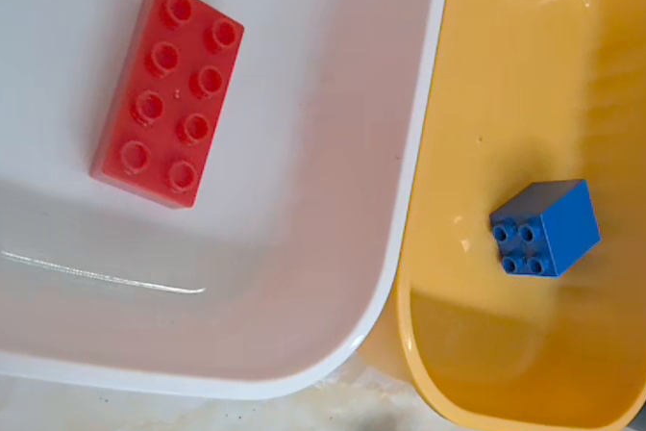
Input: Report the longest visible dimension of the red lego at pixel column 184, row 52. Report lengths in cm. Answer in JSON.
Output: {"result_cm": 6.6}
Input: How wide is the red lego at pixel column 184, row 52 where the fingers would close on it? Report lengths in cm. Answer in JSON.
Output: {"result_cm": 3.3}
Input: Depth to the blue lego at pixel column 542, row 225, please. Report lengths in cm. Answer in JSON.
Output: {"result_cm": 30.1}
